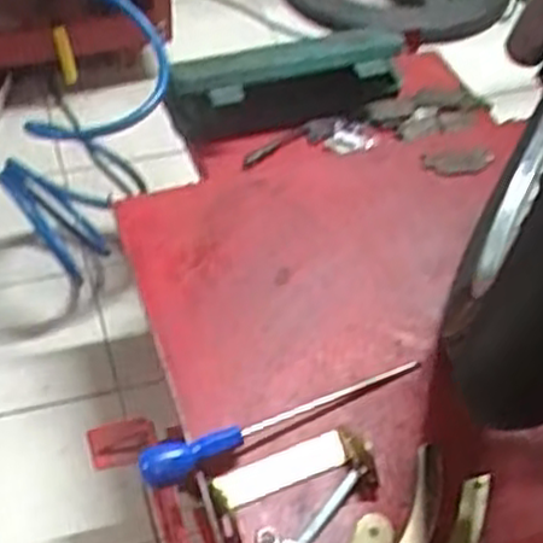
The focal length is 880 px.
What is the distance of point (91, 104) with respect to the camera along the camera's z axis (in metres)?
1.327

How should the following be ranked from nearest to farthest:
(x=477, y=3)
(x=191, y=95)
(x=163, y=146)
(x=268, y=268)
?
(x=268, y=268), (x=191, y=95), (x=163, y=146), (x=477, y=3)

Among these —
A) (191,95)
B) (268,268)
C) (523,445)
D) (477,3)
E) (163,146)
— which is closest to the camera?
(523,445)

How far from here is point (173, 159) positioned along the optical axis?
1207 millimetres

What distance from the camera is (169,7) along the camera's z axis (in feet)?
4.045

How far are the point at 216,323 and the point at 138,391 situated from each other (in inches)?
7.71

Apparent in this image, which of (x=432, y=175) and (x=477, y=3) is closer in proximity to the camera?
(x=432, y=175)

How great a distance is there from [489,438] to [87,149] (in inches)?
26.18

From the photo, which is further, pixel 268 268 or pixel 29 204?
pixel 29 204

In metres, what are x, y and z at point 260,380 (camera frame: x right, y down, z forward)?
(-0.010, 0.100, 0.798)

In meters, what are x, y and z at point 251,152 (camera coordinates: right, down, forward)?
(-0.023, -0.132, 0.995)

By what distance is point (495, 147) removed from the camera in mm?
982

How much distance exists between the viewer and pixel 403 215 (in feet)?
3.029

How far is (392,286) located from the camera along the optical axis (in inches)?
34.05

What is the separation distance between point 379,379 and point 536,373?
0.891 ft

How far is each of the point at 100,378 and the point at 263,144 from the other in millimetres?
324

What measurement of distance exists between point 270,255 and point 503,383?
368 millimetres

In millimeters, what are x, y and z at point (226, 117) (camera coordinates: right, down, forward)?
(-51, -171, 995)

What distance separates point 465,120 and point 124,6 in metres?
0.435

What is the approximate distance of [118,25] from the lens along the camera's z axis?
1177 mm

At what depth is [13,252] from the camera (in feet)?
3.623

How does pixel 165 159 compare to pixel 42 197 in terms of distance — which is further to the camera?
pixel 165 159

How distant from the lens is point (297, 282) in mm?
866
